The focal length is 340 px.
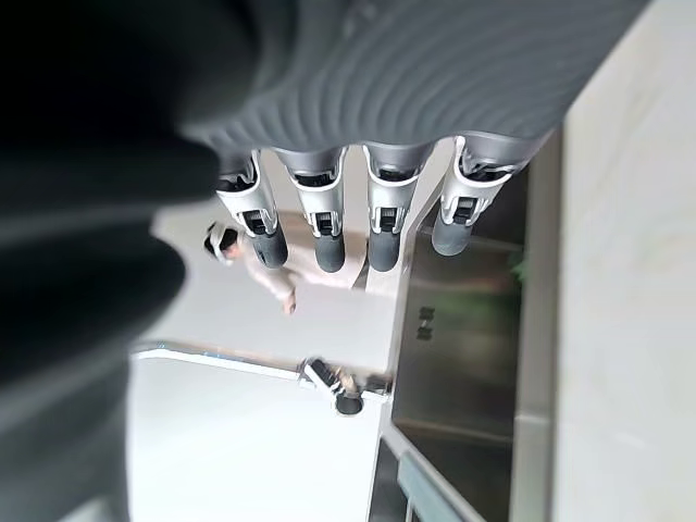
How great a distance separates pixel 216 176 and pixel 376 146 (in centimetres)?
4.1

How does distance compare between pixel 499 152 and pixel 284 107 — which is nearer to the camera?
pixel 284 107

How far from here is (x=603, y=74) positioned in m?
0.156

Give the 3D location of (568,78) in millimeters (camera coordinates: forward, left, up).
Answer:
(57, -39, 33)

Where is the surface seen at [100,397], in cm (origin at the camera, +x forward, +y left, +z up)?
(5.9, 3.9, -2.0)

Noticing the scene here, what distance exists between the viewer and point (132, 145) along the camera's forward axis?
0.050m

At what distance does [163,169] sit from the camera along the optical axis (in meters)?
0.056

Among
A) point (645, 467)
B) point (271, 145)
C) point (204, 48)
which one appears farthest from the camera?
point (645, 467)

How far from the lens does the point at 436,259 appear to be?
53.0 centimetres

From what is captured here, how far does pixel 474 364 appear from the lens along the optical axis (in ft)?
1.667

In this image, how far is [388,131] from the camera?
2.56 inches

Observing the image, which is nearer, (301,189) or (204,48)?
(204,48)

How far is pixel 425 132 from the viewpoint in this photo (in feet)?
0.216

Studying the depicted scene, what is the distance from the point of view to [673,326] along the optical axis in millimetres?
125

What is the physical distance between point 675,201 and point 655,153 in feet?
0.070

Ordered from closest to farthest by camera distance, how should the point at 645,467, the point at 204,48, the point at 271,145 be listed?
the point at 204,48, the point at 271,145, the point at 645,467

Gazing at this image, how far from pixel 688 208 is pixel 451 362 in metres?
0.420

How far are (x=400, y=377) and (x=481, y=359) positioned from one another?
12.1 cm

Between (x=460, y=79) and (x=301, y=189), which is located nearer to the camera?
(x=460, y=79)

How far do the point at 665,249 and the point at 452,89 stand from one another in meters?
0.129

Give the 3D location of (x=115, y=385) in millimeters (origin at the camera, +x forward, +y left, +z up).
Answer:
(61, 38, -19)

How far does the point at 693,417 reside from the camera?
0.121 m

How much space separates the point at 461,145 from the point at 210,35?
7.3 centimetres
